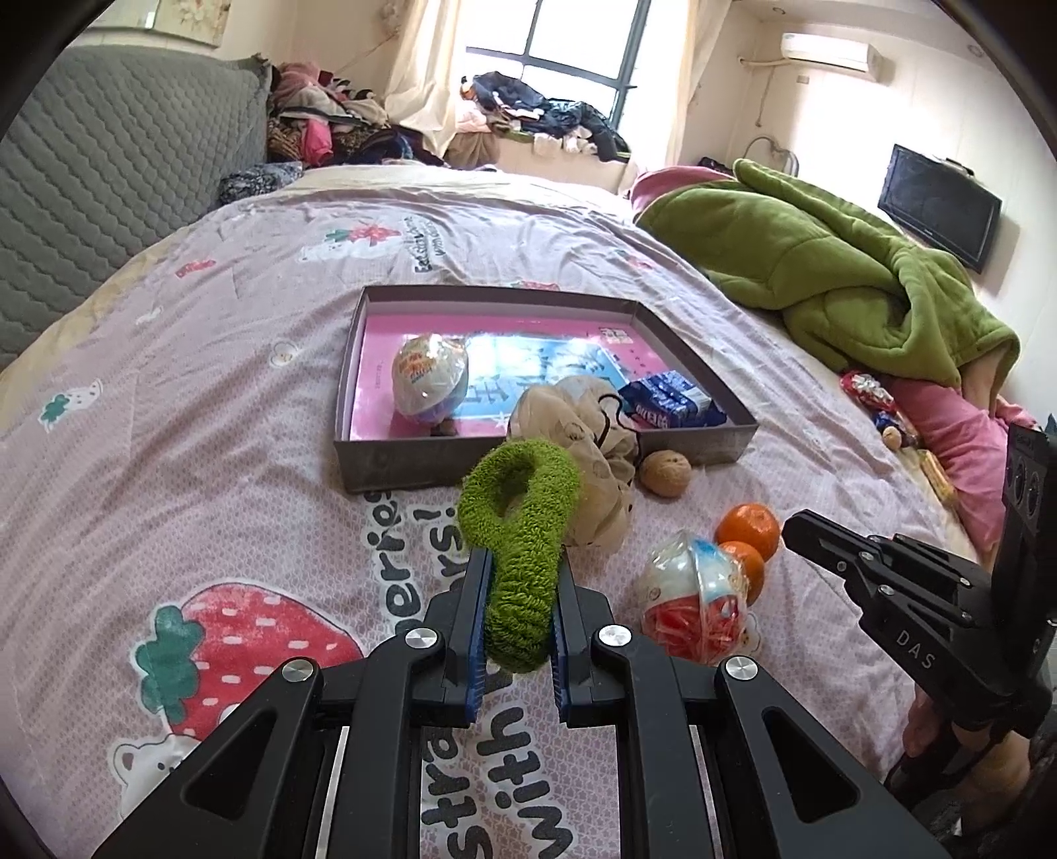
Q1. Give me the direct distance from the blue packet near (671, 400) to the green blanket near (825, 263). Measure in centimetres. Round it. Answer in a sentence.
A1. That's roughly 57 cm.

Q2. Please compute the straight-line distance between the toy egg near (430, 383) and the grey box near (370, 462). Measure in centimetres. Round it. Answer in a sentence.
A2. They're about 6 cm apart.

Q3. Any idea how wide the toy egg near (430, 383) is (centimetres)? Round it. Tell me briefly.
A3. Just about 5 cm.

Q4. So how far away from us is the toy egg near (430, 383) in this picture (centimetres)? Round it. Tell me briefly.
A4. 22 cm or so.

